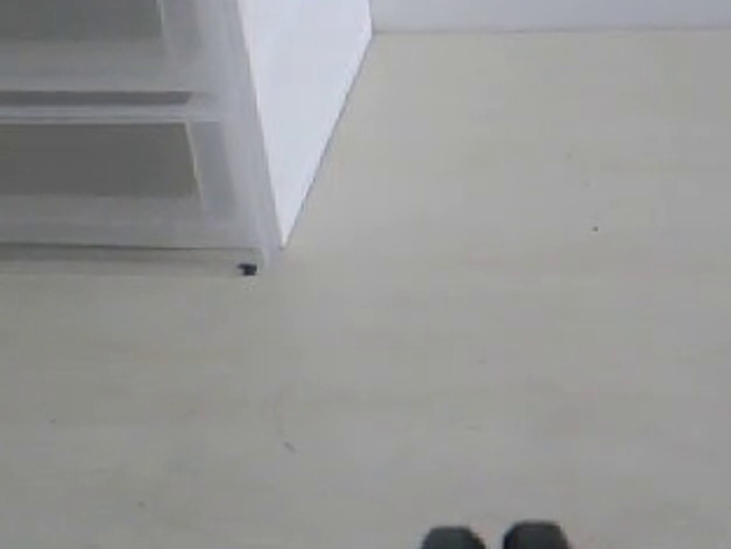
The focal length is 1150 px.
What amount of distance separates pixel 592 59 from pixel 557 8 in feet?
0.144

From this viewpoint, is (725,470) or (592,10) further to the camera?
(592,10)

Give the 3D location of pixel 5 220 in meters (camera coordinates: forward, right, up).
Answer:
(0.514, -0.151, 0.023)

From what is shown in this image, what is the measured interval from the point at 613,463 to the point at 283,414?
0.119 meters

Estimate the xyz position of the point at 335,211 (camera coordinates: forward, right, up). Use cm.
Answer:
(53.1, -1.4, 2.9)

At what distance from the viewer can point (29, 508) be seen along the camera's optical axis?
394mm

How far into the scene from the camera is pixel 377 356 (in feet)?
1.442

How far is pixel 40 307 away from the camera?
491 mm

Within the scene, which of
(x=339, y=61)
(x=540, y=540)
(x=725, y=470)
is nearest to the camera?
(x=540, y=540)

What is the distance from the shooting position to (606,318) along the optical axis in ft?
1.452

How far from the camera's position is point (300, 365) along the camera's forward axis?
44.1 centimetres

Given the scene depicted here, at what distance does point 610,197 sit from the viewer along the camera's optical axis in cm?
51.7

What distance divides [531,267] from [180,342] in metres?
0.145

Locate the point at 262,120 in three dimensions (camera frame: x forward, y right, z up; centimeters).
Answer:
(47.6, -4.1, 6.2)

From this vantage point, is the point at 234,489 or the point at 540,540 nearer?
the point at 540,540

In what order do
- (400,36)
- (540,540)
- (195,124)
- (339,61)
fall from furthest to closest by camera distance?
1. (400,36)
2. (339,61)
3. (195,124)
4. (540,540)

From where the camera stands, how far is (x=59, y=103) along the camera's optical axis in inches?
18.72

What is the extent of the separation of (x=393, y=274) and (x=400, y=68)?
0.207 metres

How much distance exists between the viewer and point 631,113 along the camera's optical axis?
0.584 metres

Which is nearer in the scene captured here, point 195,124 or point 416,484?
point 416,484

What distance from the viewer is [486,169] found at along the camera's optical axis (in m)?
0.550

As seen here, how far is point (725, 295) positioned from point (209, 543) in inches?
8.66

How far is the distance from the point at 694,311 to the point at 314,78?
22.0 centimetres
